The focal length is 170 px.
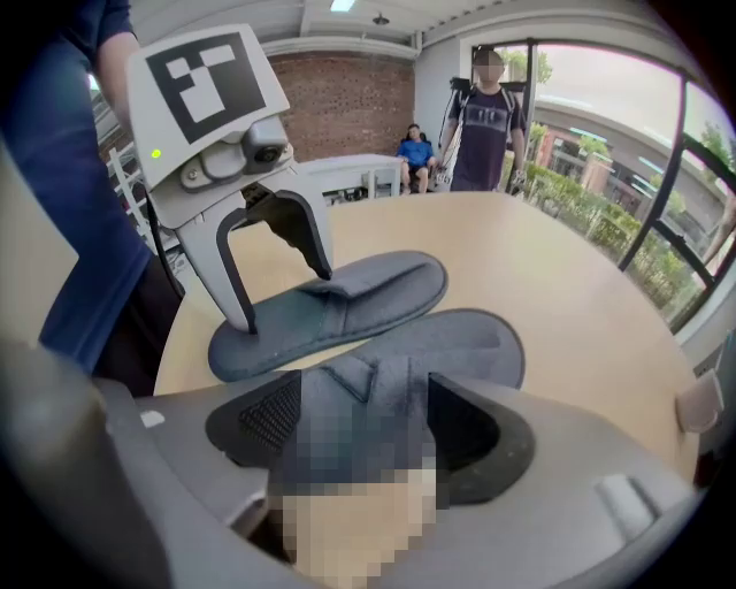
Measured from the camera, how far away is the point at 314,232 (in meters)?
0.153

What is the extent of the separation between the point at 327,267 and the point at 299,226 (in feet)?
0.161

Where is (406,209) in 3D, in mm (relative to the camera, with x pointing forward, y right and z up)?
(382, 96, 185)

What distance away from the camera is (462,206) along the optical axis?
0.407m

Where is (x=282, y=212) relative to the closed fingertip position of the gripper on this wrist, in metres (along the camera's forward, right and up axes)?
(0.042, -0.073, 0.126)

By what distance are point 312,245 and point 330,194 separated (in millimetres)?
3303

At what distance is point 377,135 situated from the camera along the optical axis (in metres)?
2.449

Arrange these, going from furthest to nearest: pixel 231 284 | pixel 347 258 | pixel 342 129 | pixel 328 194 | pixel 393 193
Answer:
pixel 328 194
pixel 342 129
pixel 393 193
pixel 347 258
pixel 231 284

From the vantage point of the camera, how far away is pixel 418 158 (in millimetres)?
2264

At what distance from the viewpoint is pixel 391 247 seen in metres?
0.267

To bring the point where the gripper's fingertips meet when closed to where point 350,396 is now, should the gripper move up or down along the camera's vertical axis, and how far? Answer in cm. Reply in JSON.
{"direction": "down", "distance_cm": 2.2}

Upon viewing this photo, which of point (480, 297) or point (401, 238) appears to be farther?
point (401, 238)

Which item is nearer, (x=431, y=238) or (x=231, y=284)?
(x=231, y=284)

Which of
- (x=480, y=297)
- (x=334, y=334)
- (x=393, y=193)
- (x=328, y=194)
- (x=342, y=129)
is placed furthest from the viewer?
(x=328, y=194)

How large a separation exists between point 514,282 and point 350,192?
10.473 ft

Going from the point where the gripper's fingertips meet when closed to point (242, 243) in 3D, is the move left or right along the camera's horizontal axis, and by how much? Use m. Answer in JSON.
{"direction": "left", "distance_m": 0.257}

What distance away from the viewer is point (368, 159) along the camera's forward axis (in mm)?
1187

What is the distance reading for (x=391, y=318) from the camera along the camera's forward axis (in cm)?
15.8

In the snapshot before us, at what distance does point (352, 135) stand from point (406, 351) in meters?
3.437

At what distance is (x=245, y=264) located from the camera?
265mm

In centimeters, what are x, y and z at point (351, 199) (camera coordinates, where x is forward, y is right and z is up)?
(270.6, -24.0, 148.2)

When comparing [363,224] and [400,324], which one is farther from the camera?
[363,224]

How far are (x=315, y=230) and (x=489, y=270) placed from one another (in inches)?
9.33

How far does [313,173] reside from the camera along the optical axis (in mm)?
1085

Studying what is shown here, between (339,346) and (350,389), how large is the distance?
1.53 inches

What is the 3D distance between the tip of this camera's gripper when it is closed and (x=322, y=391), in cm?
3.3

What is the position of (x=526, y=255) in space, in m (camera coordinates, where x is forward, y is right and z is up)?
(0.250, 0.296, 0.060)
